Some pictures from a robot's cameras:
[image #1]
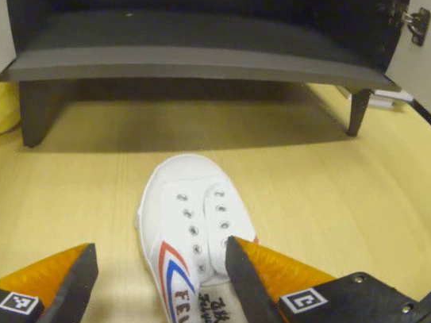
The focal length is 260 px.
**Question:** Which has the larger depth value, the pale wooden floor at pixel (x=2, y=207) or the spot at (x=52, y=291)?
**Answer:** pale wooden floor at pixel (x=2, y=207)

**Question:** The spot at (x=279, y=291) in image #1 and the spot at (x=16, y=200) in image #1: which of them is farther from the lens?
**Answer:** spot at (x=16, y=200) in image #1

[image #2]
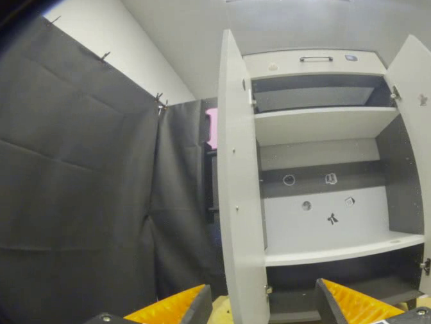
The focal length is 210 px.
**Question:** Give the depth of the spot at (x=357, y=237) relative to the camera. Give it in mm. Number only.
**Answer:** 553

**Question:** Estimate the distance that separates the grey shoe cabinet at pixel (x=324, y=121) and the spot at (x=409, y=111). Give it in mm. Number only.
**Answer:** 291

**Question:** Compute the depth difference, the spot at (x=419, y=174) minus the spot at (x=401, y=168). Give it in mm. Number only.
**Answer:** -101

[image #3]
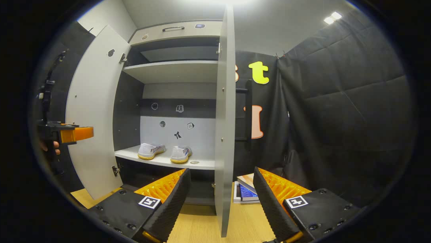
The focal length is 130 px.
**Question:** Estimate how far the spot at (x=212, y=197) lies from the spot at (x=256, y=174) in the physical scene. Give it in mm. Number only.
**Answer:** 440

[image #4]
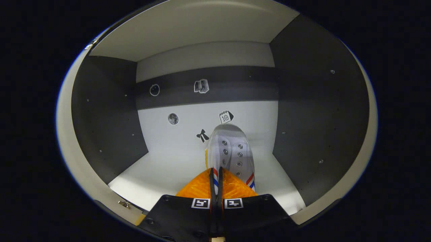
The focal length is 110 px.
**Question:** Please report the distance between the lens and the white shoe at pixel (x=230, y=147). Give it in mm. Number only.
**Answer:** 158

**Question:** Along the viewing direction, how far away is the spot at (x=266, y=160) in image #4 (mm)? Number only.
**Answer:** 303

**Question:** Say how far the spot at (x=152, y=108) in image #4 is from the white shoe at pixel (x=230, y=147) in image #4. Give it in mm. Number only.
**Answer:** 304

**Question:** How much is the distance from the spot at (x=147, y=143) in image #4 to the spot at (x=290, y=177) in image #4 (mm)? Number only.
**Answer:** 501

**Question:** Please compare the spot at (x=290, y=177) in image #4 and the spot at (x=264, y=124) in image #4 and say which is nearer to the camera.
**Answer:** spot at (x=290, y=177) in image #4

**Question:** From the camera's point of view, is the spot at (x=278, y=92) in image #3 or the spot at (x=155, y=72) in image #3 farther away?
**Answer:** spot at (x=278, y=92) in image #3

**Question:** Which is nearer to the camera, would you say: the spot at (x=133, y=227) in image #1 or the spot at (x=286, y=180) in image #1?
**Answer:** spot at (x=133, y=227) in image #1

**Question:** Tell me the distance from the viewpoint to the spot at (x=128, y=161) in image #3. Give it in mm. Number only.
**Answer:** 508

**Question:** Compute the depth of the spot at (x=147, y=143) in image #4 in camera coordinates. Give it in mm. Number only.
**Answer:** 363

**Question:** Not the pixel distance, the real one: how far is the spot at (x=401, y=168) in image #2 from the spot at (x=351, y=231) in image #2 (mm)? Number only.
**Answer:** 316

